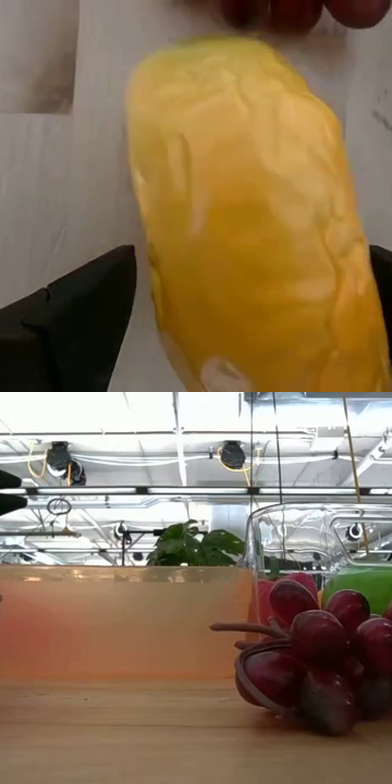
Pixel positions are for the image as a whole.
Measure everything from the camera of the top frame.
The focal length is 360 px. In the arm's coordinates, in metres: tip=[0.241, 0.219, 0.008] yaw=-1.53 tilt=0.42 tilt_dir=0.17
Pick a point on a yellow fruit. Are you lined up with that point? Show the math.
Yellow fruit: at (254, 207)
Going straight down, the gripper lands at: (245, 257)
Error right in the image ≈ 0.001 m
Error up in the image ≈ 0.015 m
Image right, in the arm's axes = (cos(yaw), sin(yaw)) = (cos(-1.53), sin(-1.53)) = (0.041, -0.999)
Image up, in the arm's axes = (-sin(yaw), cos(yaw)) = (0.999, 0.041)
Move = error right × image right + error up × image up = 0.001 × (0.041, -0.999) + 0.015 × (0.999, 0.041) = (0.015, 0.000) m
Goal = tip + move = (0.241, 0.219) + (0.015, 0.000) = (0.256, 0.219) m
Length of the move = √(0.015² + 0.000²) = 0.015 m
Lined up (within 0.02 m)? 0.015 < 0.02, so yes
